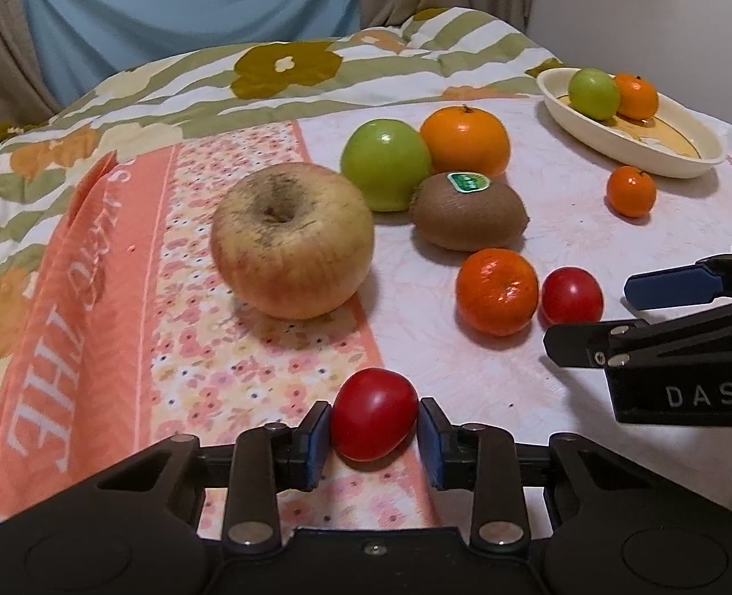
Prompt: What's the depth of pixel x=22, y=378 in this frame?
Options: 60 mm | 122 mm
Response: 122 mm

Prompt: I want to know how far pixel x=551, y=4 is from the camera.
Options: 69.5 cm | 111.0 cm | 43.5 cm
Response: 111.0 cm

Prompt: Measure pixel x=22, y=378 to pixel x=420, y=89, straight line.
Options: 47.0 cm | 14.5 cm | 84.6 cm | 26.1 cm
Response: 84.6 cm

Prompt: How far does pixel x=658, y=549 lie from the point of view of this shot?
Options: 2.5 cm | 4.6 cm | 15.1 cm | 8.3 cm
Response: 4.6 cm

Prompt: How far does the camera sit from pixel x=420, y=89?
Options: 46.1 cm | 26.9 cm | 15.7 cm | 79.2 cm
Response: 79.2 cm

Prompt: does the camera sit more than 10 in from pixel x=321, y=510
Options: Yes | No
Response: No

